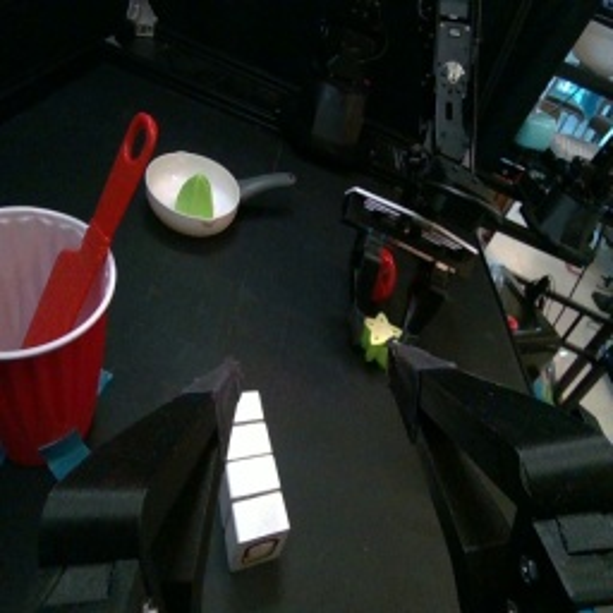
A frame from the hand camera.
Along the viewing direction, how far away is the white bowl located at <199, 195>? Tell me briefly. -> About 0.466m.
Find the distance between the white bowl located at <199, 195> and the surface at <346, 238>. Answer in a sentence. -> My estimate is 0.217m.
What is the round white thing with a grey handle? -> It is a small toy-like frying pan.
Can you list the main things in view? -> Cup, knife, pan, white blocks, star-shaped piece, green piece, robot grippers
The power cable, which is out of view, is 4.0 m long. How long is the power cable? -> The power cable is 4.0 m long.
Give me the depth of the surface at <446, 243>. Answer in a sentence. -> I'd estimate 0.368m.
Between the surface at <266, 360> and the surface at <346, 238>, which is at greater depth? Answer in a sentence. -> The surface at <346, 238> is farther.
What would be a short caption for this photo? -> Robot grippers over a black tabletop
